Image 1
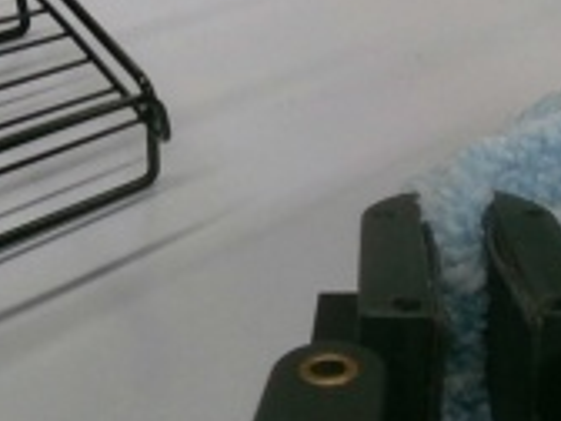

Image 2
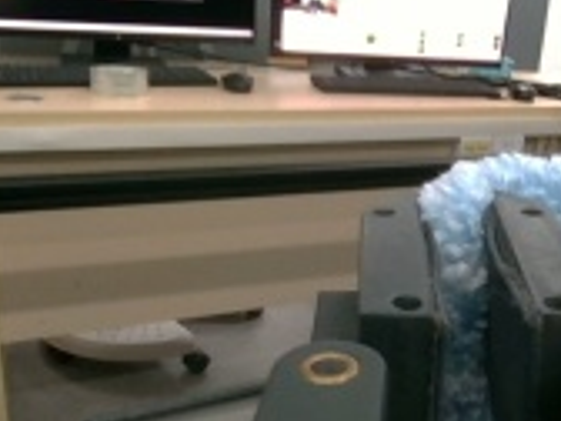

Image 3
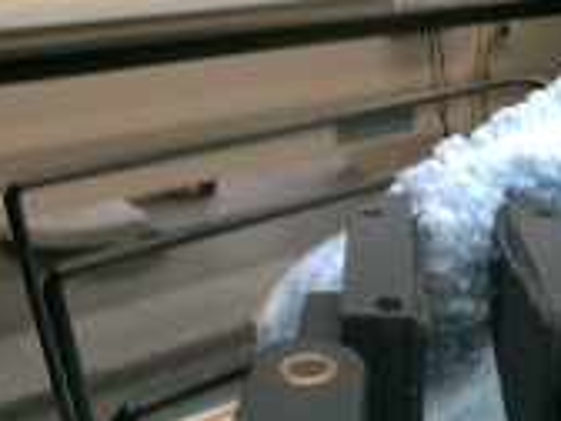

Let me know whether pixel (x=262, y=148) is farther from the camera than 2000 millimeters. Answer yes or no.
no
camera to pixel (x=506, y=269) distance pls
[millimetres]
The depth is 89 millimeters.
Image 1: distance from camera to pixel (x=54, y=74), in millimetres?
Its depth is about 308 millimeters.
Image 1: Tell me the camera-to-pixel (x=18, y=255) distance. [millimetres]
Pixel (x=18, y=255) sits about 244 millimeters away.
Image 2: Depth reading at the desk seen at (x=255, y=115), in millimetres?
1329 millimeters.
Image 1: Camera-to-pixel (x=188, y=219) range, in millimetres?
I'd estimate 259 millimeters.
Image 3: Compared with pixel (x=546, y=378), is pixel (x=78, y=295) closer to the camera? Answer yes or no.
no
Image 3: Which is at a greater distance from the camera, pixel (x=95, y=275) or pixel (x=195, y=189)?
pixel (x=195, y=189)
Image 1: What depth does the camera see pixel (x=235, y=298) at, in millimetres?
About 237 millimeters from the camera.
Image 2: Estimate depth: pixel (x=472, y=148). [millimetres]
Depth: 1514 millimeters.
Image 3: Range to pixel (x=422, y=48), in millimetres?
The camera is 1616 millimeters from pixel (x=422, y=48).
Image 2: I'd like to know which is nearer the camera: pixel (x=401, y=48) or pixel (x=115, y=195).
Closer: pixel (x=115, y=195)
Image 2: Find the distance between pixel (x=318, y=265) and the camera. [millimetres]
About 1509 millimeters.
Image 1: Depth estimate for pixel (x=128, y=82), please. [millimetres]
The camera is 309 millimeters from pixel (x=128, y=82).
